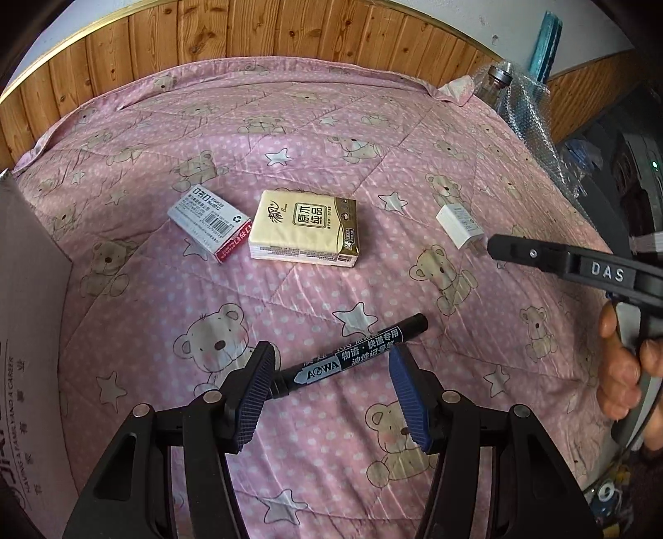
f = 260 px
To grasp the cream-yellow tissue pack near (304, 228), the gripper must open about 72mm.
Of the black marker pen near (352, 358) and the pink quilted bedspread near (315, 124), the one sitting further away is the pink quilted bedspread.
